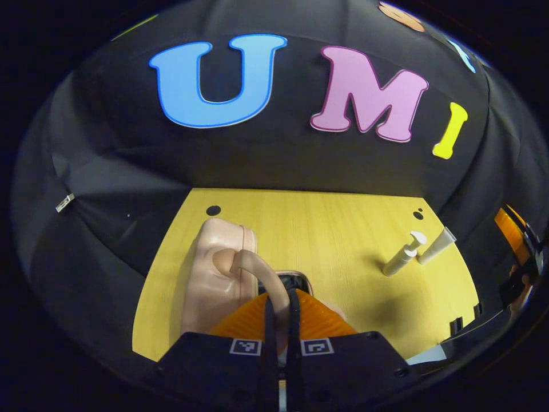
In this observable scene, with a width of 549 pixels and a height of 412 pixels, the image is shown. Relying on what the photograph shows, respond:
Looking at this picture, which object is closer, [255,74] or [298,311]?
[298,311]

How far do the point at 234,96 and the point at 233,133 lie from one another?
138 mm

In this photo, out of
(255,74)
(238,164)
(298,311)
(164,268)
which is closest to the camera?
(298,311)

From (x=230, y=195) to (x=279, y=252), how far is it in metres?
0.351

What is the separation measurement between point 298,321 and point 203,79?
0.536m

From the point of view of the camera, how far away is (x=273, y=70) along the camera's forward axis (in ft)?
1.108

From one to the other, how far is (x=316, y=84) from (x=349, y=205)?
534mm

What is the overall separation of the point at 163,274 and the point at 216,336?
0.503 m

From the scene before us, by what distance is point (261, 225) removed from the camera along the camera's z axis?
2.041 feet

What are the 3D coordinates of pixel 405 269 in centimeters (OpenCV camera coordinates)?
(43.0, 23.7, 46.6)

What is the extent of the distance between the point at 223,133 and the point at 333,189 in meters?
0.478

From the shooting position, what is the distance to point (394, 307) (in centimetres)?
36.3

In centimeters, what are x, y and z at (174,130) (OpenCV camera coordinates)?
(-30.7, -26.0, 46.0)

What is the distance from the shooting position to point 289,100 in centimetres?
42.3

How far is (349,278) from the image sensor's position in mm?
461

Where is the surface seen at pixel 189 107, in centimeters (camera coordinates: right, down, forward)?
(-23.5, -30.0, 39.3)

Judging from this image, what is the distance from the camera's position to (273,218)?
649 mm

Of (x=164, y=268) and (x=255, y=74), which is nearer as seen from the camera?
(x=255, y=74)

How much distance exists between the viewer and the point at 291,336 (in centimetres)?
7.2

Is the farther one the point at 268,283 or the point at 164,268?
the point at 164,268

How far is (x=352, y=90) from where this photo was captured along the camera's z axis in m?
0.382

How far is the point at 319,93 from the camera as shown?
0.401m

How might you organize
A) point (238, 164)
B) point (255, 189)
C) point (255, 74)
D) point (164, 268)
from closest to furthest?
point (255, 74) < point (164, 268) < point (238, 164) < point (255, 189)
